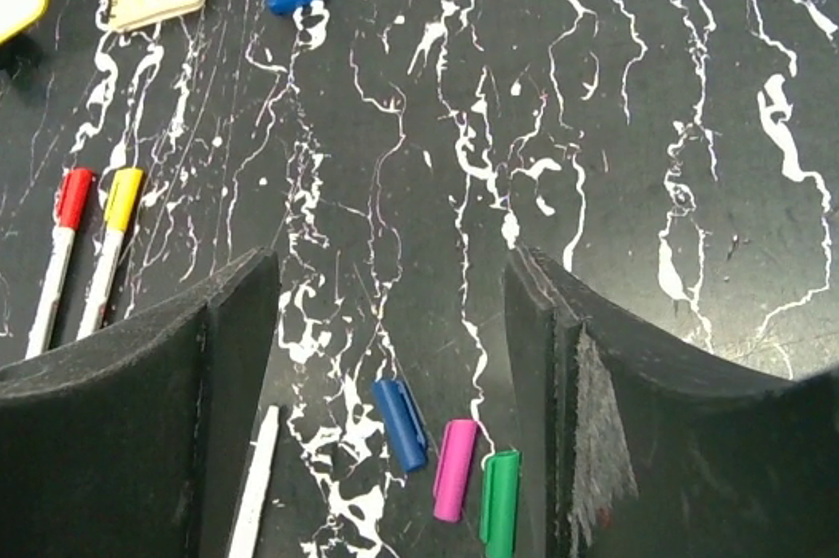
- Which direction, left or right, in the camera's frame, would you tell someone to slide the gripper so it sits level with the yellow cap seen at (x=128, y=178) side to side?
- Left
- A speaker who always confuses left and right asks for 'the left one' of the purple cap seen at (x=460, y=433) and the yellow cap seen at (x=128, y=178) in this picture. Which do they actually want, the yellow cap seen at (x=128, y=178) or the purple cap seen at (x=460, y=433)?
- The purple cap
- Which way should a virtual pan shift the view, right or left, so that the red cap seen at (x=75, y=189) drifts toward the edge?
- Right
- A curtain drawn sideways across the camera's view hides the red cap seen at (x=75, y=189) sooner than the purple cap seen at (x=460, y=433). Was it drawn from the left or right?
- Left
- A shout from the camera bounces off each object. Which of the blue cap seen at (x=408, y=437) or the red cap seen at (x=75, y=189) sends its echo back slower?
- The red cap
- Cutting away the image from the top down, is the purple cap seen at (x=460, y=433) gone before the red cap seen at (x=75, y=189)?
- No
